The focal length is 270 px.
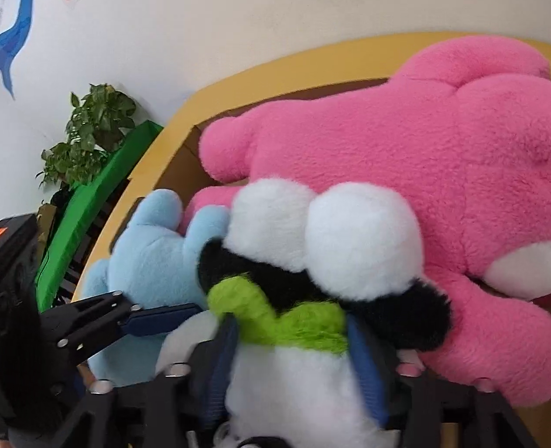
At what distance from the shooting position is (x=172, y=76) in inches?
31.16

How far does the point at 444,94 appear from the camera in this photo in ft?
0.360

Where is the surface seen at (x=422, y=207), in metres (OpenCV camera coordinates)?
(0.070, -0.009, 0.115)

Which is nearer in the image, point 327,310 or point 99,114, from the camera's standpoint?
point 327,310

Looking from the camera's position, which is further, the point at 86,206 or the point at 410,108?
the point at 86,206

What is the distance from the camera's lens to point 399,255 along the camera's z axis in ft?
0.284

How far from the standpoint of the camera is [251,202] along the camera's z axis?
0.372 feet

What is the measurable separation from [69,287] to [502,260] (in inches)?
54.12

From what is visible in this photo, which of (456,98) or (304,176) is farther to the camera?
(304,176)

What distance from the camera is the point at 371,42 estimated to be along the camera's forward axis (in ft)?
1.491

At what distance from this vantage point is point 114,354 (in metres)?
0.151

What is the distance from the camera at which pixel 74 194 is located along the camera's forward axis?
3.976ft

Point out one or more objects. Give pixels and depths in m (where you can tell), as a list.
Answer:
- green scarf (278,319)
- pink plush (427,175): 0.112 m
- potted plant (91,131): 0.824 m
- green panel (91,210): 0.881 m

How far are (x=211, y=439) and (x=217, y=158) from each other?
22.3 cm

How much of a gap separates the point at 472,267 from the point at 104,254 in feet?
2.029

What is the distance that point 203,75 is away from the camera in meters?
0.757

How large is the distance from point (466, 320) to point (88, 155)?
1.325 metres

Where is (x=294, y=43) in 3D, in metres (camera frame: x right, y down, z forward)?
(0.040, -0.461, 0.568)
